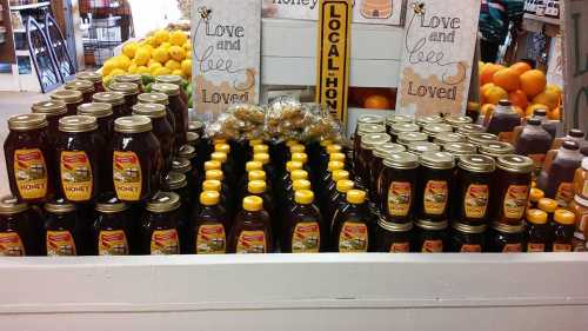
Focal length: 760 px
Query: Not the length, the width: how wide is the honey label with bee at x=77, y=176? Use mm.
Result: 58 mm.
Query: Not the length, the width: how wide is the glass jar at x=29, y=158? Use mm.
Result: 87 mm.
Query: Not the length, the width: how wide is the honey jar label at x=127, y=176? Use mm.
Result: 55 mm.
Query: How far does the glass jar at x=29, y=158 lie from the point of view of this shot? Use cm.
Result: 143.3 cm.
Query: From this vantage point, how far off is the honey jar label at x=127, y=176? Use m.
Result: 1.452 m.
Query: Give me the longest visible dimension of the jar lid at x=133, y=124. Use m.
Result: 0.072 m.
